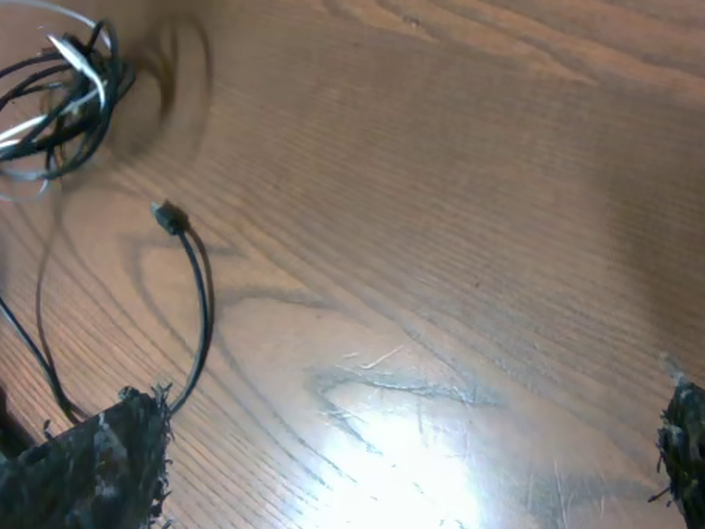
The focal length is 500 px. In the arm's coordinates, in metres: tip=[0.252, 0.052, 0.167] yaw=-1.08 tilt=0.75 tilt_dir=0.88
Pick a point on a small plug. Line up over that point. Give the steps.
Small plug: at (169, 215)
Spot straight below the gripper: (522, 405)
Offset right in the picture: about -0.248 m
Offset up in the picture: about 0.130 m
Picture right, in the arm's axes = (cos(yaw), sin(yaw)) = (cos(-1.08), sin(-1.08)) = (0.471, -0.882)
Picture up, in the arm's axes = (-sin(yaw), cos(yaw)) = (0.882, 0.471)
Move = offset right * picture right + offset up * picture up = -0.248 * (0.471, -0.882) + 0.130 * (0.882, 0.471) = (-0.002, 0.280) m
Goal = tip + move = (0.252, 0.052) + (-0.002, 0.280) = (0.250, 0.332) m
Length of the move = sqrt((-0.002)^2 + 0.280^2) = 0.280 m
Lined up before moving (within 0.02 m)? 0.280 >= 0.02, so no
